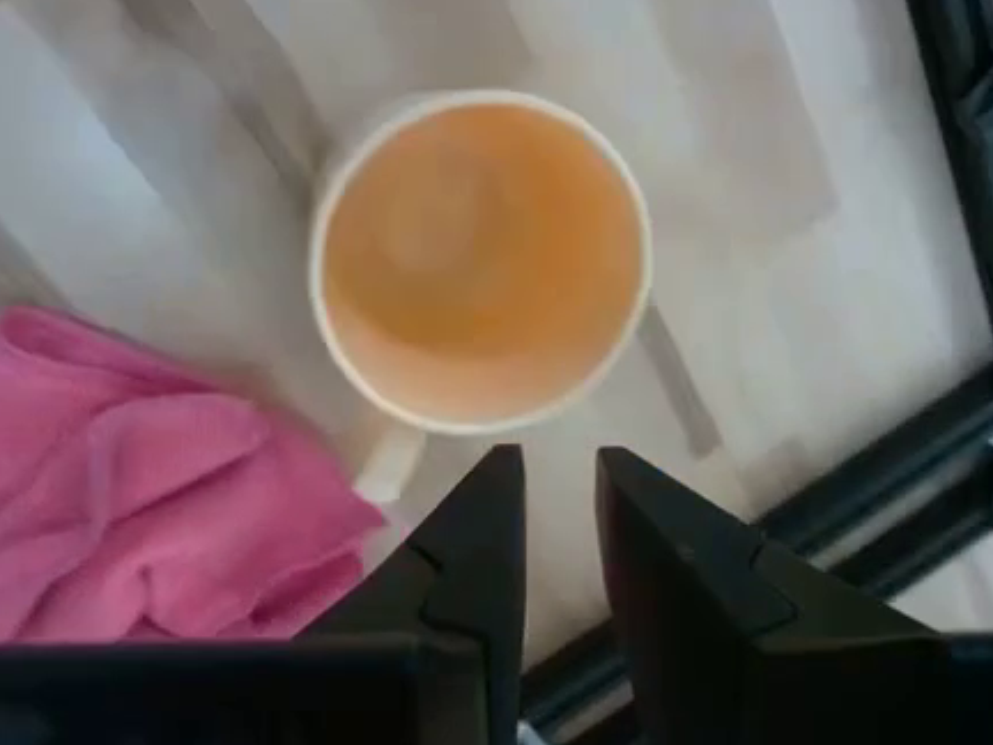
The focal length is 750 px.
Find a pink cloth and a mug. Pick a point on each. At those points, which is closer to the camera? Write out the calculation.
Pink cloth: pixel (120, 509), depth ≈ 24.5 cm
Mug: pixel (481, 251), depth ≈ 27.4 cm
Compare the depths: 24.5 < 27.4
Answer: pink cloth
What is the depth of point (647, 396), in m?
0.317
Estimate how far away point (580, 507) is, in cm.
32.7
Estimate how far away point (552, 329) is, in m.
0.229
